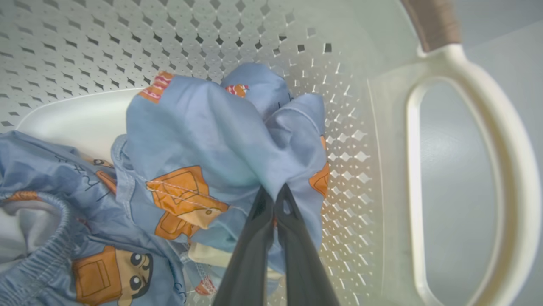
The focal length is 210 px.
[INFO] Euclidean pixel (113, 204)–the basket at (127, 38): 10.6 cm
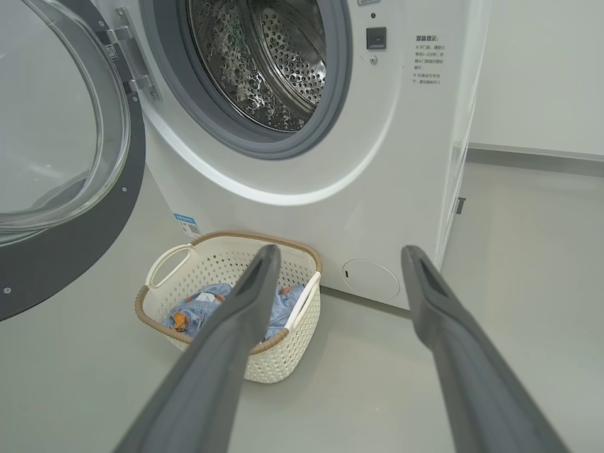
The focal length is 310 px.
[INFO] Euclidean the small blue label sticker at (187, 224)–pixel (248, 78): 33.9 cm
